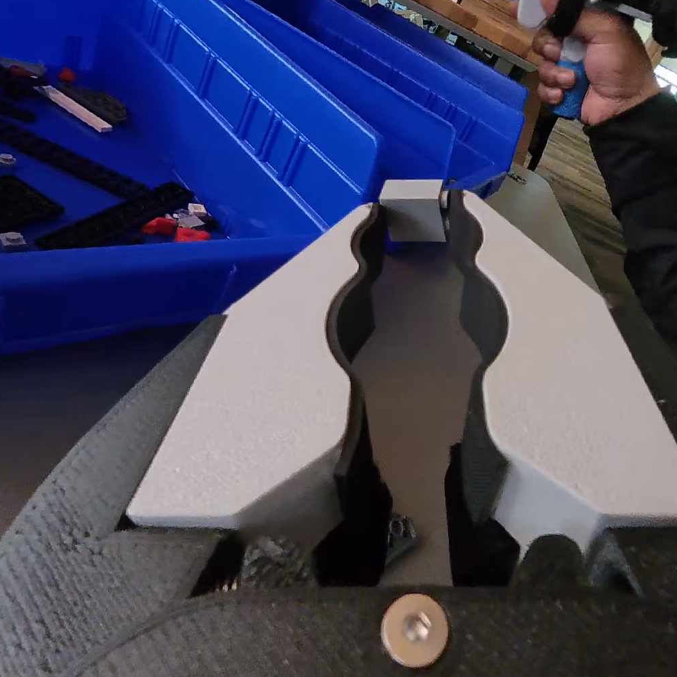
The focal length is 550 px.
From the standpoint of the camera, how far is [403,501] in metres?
0.23

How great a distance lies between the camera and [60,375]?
0.22 metres

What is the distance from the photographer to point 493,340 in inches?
3.68

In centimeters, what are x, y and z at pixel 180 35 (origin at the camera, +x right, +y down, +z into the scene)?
(-9.4, -18.7, 32.5)

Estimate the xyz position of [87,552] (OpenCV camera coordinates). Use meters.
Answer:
(-0.027, 0.022, 0.069)

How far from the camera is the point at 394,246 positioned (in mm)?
392

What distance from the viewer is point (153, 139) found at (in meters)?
0.36

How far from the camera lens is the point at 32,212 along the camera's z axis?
26.3 centimetres

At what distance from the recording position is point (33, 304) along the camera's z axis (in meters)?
0.18

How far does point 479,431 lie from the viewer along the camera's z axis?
0.07 metres

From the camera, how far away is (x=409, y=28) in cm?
67.9
